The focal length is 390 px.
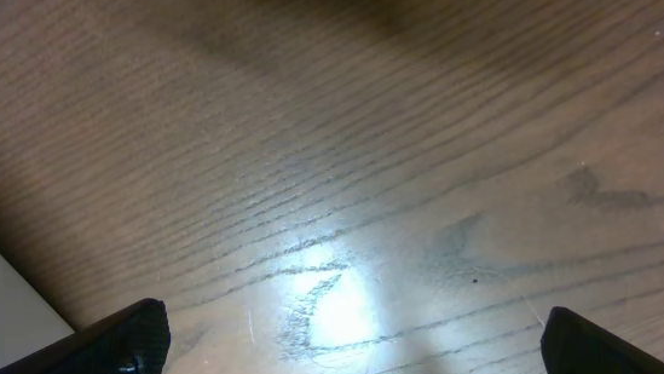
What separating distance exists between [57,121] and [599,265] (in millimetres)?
280

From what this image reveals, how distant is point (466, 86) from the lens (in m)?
0.18

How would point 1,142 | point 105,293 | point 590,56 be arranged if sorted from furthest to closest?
point 105,293
point 1,142
point 590,56

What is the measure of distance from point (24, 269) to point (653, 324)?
1.126ft

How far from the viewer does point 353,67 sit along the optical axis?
17.8 centimetres

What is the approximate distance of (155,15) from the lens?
17.6 centimetres

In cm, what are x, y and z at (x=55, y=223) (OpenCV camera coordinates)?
(-14.2, 1.9, 20.6)

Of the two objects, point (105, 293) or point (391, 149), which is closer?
point (391, 149)

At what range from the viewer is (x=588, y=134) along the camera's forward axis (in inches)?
7.09

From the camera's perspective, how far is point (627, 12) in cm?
16.5

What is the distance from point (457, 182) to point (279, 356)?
5.43 inches

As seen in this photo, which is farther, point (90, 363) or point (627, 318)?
point (627, 318)

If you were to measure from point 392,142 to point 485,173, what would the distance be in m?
0.05

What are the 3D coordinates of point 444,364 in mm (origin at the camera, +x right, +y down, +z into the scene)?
(64, 102, 219)

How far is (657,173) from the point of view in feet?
0.60

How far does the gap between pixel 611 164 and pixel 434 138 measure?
3.45 inches

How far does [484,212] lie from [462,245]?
0.02m

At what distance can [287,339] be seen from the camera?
8.63 inches

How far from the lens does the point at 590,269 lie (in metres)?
0.20

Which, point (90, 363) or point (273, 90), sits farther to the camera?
point (273, 90)

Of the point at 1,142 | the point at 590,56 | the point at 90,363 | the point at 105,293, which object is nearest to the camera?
the point at 90,363

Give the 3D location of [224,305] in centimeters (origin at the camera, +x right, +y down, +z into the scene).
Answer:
(-5.8, 6.4, 21.5)

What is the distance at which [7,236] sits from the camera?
0.688 ft
